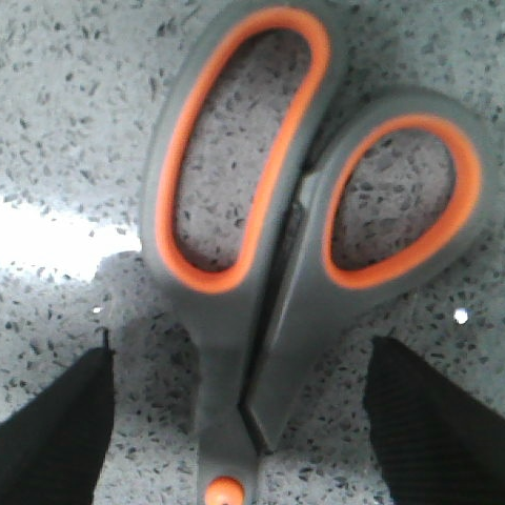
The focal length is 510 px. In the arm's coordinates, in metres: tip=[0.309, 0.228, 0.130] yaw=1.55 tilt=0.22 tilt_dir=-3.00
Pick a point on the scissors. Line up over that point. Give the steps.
Scissors: at (259, 349)
Spot straight below the gripper: (247, 371)
Error right in the image: about 0.004 m
Error up in the image: about 0.005 m
Image right, in the arm's axes = (cos(yaw), sin(yaw)) = (cos(1.55), sin(1.55)) = (0.021, 1.000)
Image up, in the arm's axes = (-sin(yaw), cos(yaw)) = (-1.000, 0.021)
Move = error right * image right + error up * image up = 0.004 * (0.021, 1.000) + 0.005 * (-1.000, 0.021) = (-0.005, 0.004) m
Goal = tip + move = (0.309, 0.228) + (-0.005, 0.004) = (0.304, 0.232) m
Length of the move = sqrt((-0.005)^2 + 0.004^2) = 0.006 m
Lined up before moving (within 0.02 m)? 0.006 < 0.02, so yes
